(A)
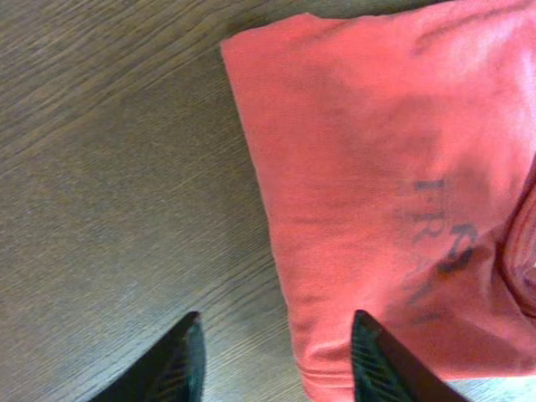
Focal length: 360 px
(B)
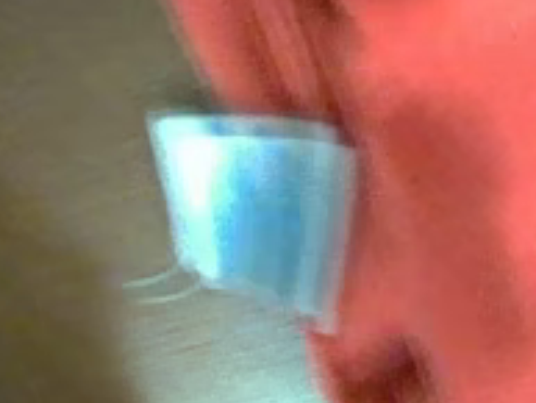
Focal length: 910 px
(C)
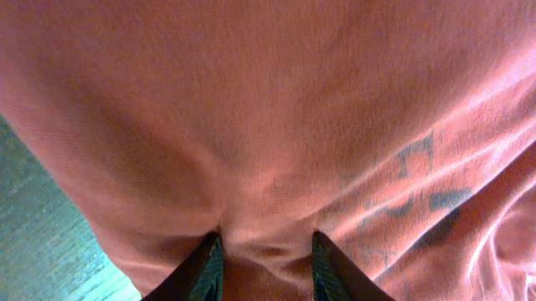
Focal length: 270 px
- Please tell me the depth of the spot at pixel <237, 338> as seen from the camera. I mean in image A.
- roughly 26.0 centimeters
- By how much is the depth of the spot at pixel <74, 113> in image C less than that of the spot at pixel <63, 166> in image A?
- 16.0 centimeters
